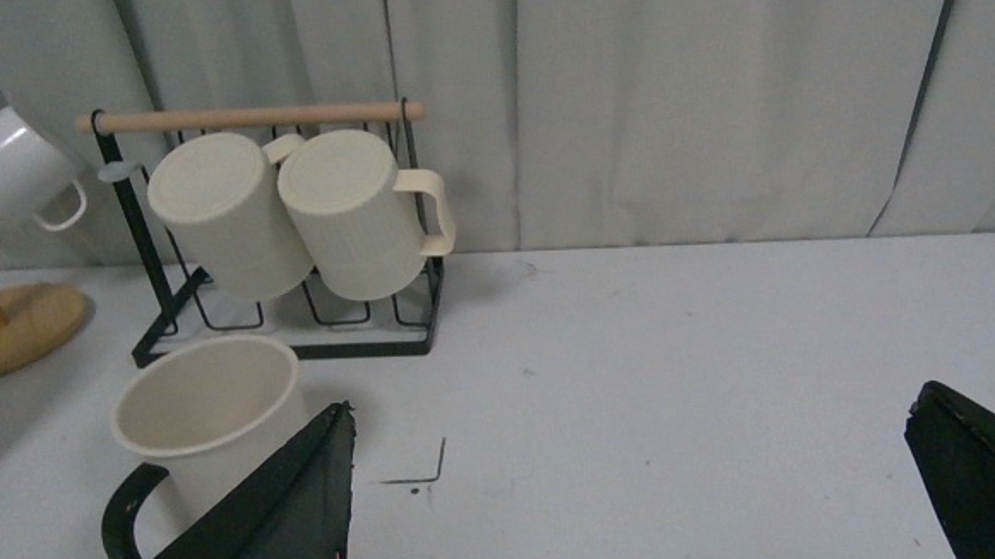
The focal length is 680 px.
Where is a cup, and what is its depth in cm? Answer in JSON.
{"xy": [345, 189], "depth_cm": 42.2}
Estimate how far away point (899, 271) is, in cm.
60.5
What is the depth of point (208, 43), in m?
0.497
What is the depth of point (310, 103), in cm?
54.1
